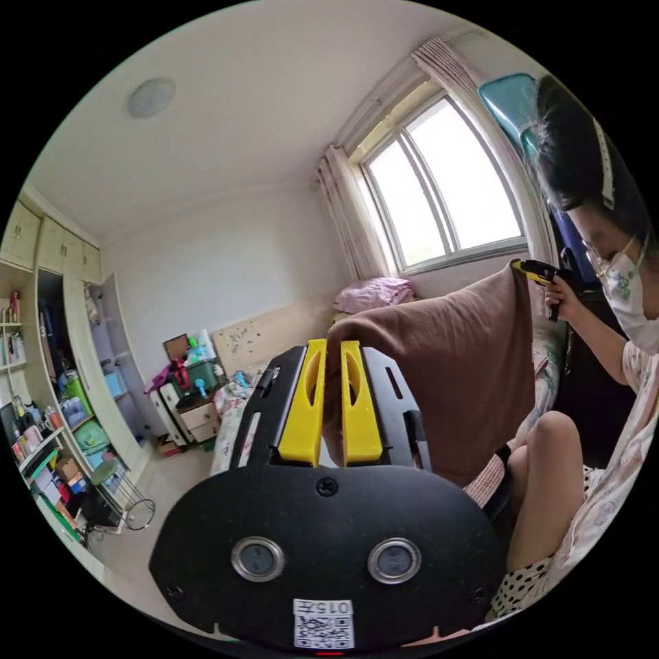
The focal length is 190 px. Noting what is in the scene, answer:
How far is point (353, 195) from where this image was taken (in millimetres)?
2047

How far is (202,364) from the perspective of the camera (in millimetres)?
1956

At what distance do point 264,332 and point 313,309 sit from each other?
31.17 inches

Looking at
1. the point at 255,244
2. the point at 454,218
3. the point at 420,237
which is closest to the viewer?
the point at 454,218

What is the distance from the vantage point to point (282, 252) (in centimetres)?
259.4

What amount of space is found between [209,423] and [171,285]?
6.025 ft

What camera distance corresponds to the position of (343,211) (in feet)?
7.59

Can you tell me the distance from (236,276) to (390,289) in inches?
78.57

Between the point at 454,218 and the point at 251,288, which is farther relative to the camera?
the point at 251,288

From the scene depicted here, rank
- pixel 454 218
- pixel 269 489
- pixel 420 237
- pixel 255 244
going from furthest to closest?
pixel 255 244, pixel 420 237, pixel 454 218, pixel 269 489

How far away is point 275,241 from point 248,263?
0.52 m

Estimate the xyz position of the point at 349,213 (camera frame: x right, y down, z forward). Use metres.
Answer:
(0.218, -1.604, 2.223)

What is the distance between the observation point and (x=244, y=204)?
2275 millimetres

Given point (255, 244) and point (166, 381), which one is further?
point (255, 244)

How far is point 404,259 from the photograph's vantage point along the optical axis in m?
2.27

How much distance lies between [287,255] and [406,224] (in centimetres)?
167.9

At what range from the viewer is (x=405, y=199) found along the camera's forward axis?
72.06 inches

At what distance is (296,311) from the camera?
8.996 ft

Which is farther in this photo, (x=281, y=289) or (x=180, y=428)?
(x=281, y=289)

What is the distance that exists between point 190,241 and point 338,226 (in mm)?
2128

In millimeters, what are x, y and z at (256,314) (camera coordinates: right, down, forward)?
(-1060, -291, 2530)

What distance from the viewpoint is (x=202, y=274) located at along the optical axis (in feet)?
7.10

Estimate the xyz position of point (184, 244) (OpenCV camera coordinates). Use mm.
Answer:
(-2043, -1258, 1993)
